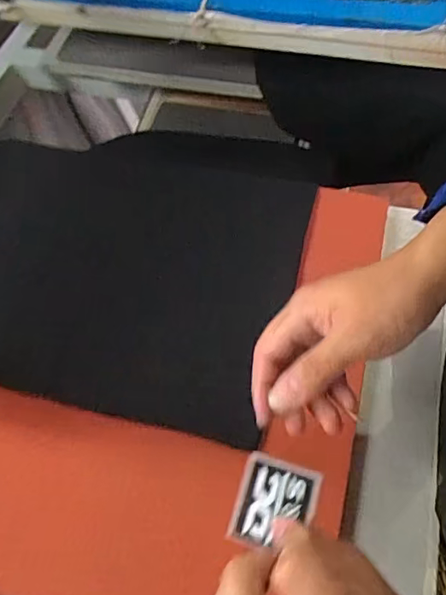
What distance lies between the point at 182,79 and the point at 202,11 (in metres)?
0.155

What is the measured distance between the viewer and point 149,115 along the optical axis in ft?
2.426

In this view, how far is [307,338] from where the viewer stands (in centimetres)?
31.3

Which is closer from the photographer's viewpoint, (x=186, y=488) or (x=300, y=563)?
(x=300, y=563)

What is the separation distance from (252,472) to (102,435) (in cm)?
21.4

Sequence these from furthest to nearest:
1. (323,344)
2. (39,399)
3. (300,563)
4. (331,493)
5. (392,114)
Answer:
(392,114), (39,399), (331,493), (323,344), (300,563)

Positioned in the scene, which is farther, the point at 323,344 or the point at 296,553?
the point at 323,344

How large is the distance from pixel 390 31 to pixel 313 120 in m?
0.215

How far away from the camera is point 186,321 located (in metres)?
0.669

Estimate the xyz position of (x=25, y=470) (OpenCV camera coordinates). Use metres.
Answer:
(-0.159, 0.136, 0.485)

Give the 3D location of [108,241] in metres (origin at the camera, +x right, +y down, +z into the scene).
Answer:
(-0.139, -0.078, 0.652)

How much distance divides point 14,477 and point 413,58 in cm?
53.8

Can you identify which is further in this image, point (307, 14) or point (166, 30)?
point (166, 30)

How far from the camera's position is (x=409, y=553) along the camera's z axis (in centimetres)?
40.7

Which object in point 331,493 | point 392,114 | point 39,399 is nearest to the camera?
point 331,493

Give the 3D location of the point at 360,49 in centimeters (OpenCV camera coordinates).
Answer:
(14.7, -26.6, 47.4)

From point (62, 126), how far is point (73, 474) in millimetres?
926

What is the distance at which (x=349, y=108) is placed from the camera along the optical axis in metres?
0.624

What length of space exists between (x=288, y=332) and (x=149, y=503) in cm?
22.3

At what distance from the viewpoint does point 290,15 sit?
0.461 meters

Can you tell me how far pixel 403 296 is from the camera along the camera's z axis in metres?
0.277

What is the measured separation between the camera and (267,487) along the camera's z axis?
29.9cm

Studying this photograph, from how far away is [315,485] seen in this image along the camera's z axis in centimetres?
29.2
